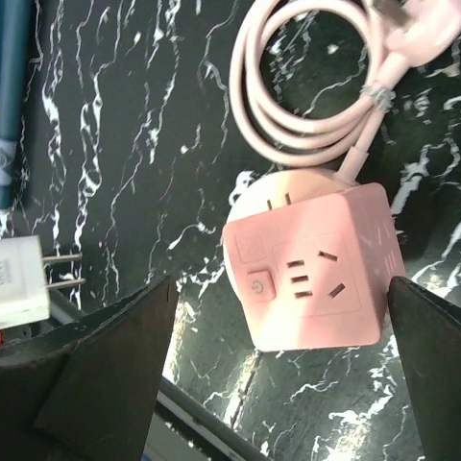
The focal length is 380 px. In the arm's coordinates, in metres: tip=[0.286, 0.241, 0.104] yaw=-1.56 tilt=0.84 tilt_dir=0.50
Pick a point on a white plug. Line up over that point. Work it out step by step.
White plug: at (12, 298)
Spot straight below the gripper: (282, 283)
Error right in the picture ≈ -0.092 m
Error up in the picture ≈ -0.005 m
Picture right, in the arm's axes = (cos(yaw), sin(yaw)) = (cos(-1.56), sin(-1.56)) = (0.011, -1.000)
Picture up, in the arm's axes = (-sin(yaw), cos(yaw)) = (1.000, 0.011)
Move = error right · picture right + error up · picture up = -0.092 · (0.011, -1.000) + (-0.005) · (1.000, 0.011) = (-0.006, 0.092) m
Target = tip + move = (0.286, 0.241) + (-0.006, 0.092) = (0.280, 0.333) m
Distance to move = √((-0.006)² + 0.092²) = 0.092 m
Already lined up (within 0.02 m)? 0.092 ≥ 0.02, so no
